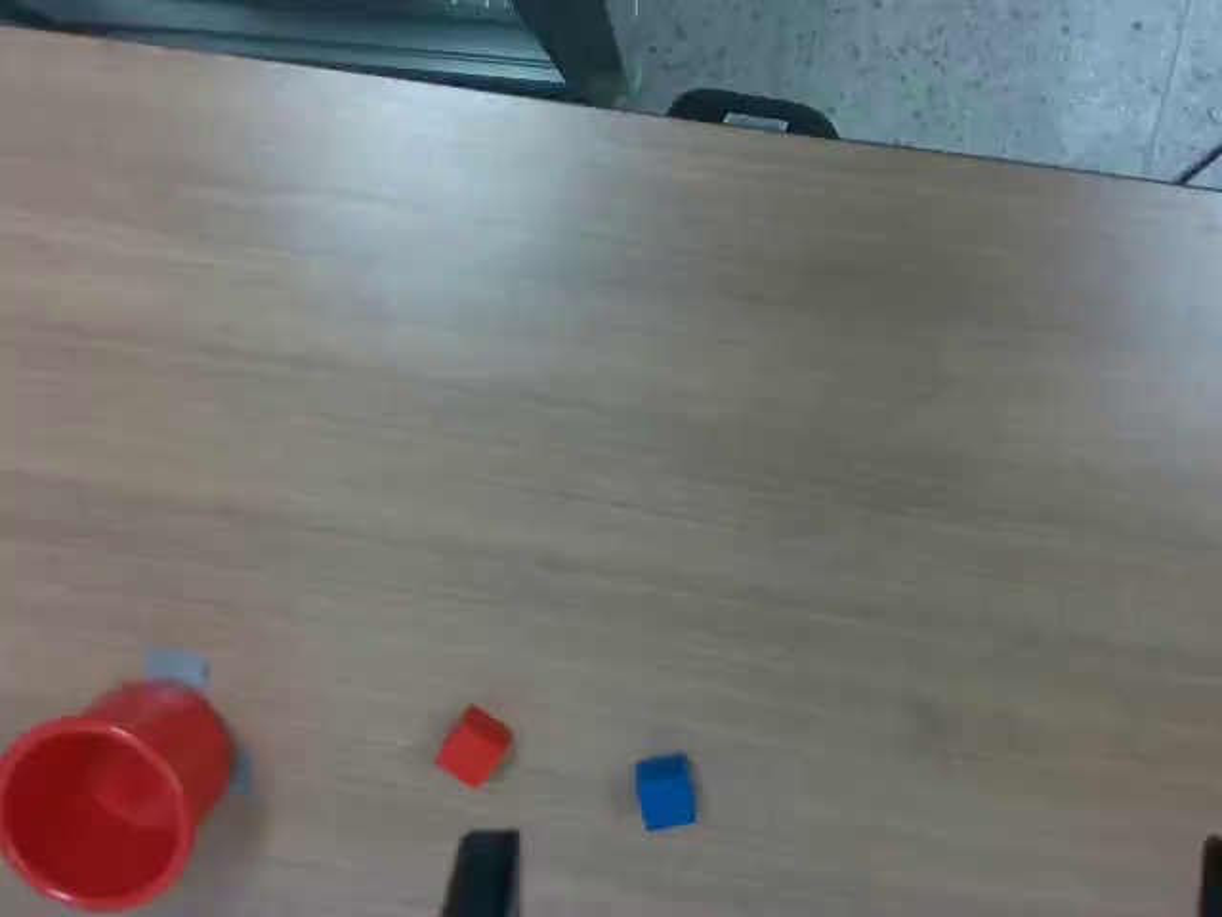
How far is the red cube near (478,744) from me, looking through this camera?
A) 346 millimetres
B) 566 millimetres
B
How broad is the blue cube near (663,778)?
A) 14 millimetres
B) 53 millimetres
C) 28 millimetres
C
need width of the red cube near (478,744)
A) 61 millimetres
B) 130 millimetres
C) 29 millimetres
C
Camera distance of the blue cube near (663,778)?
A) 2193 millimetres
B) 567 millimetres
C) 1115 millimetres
B
